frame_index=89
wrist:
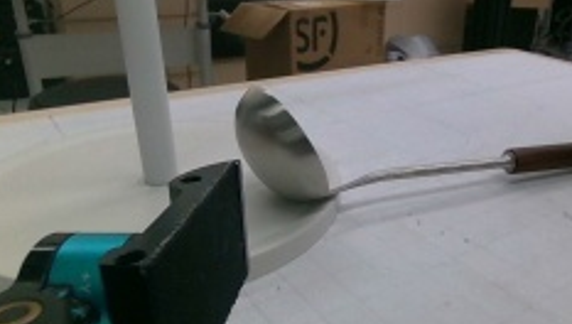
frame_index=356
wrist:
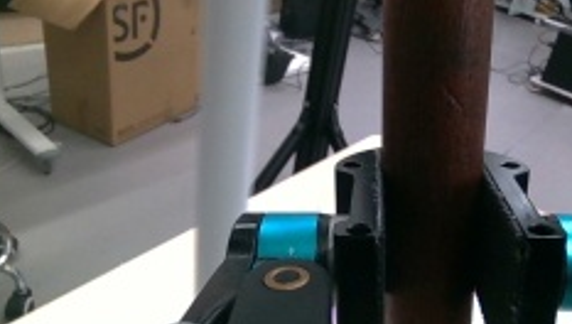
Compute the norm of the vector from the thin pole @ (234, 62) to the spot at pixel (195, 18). 2033 mm
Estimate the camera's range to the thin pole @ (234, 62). 165 mm
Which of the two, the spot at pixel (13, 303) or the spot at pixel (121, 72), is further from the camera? The spot at pixel (121, 72)
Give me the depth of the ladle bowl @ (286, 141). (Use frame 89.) 266 mm
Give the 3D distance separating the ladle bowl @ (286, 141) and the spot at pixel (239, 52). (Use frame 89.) 2657 mm
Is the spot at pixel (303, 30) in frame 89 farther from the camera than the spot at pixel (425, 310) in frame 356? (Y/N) Y
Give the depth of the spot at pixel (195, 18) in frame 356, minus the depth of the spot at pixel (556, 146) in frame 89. 1765 mm
